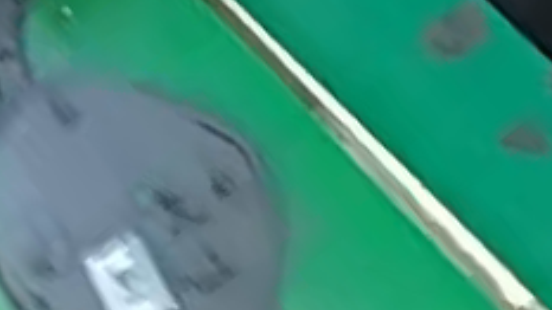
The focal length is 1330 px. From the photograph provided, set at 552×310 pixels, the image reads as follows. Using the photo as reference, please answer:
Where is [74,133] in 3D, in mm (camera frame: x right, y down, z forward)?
(-54, -6, 358)

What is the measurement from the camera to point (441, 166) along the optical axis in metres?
0.359

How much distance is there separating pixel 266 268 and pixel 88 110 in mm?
65

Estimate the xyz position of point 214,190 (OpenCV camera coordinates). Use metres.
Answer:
(-0.016, 0.010, 0.356)

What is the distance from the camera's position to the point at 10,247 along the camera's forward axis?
1.148ft

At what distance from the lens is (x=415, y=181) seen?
35.9 cm

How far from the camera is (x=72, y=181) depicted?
0.355 meters

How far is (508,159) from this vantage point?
0.358 metres

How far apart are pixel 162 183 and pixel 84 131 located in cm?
2.6

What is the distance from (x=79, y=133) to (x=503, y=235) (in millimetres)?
116

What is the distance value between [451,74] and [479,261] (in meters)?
0.051

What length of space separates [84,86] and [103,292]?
0.057 metres

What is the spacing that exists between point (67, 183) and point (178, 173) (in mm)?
30

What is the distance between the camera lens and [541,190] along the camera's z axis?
356 mm

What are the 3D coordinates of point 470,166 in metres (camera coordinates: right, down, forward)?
(0.052, 0.003, 0.358)

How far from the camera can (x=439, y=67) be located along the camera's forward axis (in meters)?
0.363

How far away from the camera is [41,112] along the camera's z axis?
35.8cm

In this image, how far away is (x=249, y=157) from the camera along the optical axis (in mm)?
362
